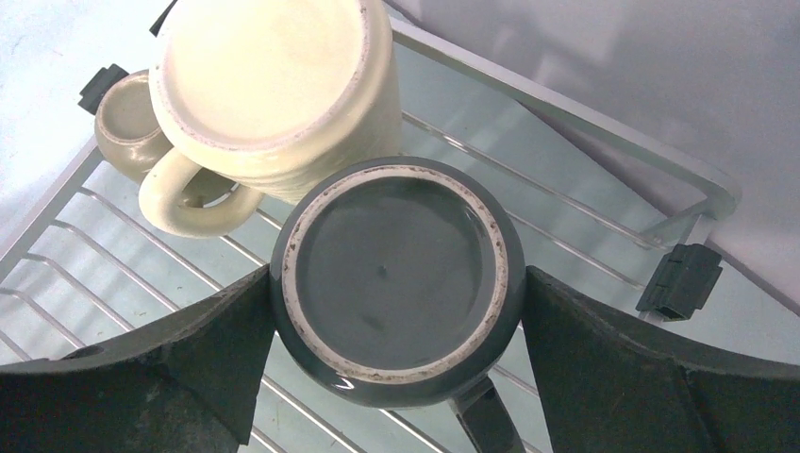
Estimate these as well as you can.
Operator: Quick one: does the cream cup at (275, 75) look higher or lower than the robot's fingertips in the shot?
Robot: Higher.
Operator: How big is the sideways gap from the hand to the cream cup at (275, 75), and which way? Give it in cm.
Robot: Left by 4.7 cm.
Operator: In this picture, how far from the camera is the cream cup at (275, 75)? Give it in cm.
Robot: 15.4 cm.
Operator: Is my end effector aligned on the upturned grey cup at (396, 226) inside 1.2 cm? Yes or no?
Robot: No.
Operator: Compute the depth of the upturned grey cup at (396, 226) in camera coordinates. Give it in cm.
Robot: 12.9 cm.
